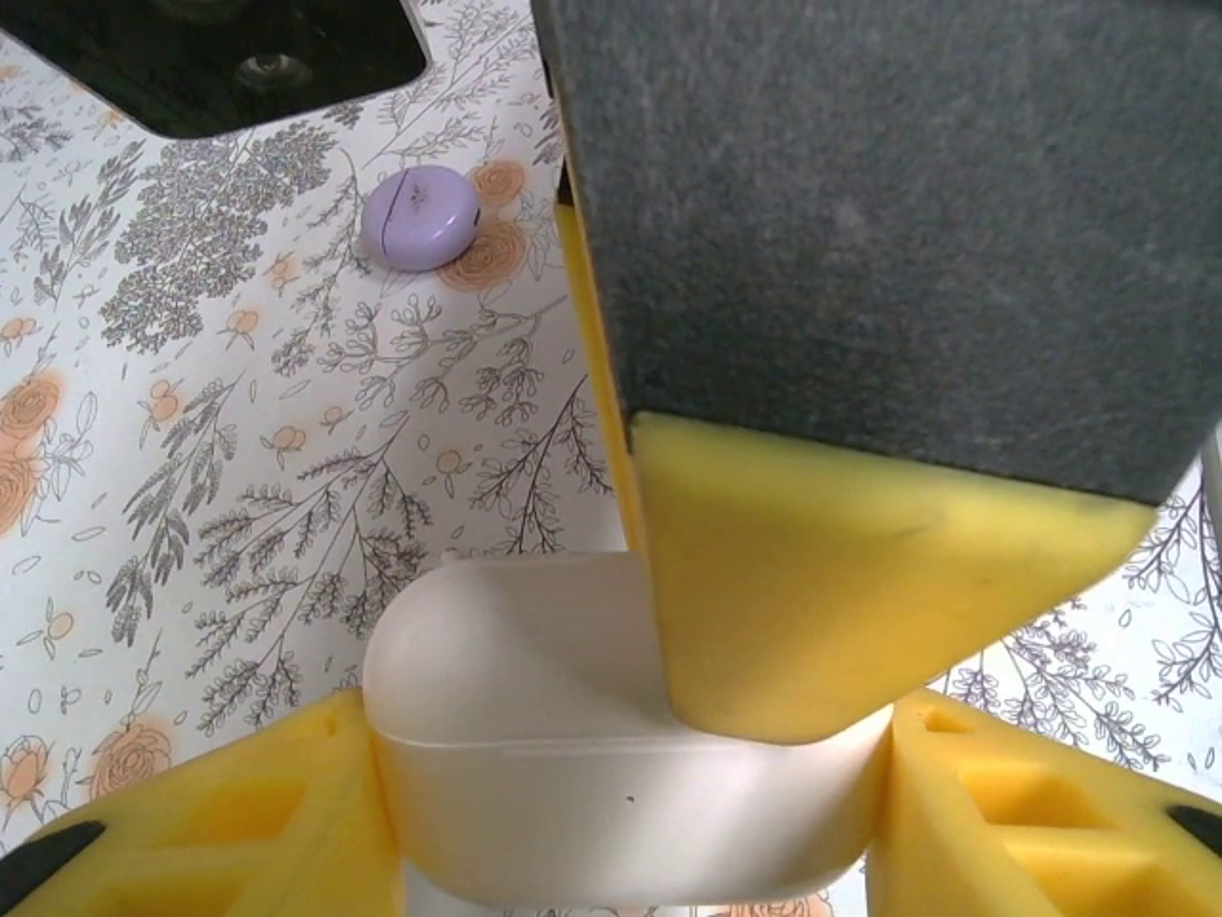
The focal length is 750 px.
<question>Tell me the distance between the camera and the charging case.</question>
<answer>74 mm</answer>
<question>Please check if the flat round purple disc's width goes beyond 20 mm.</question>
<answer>yep</answer>
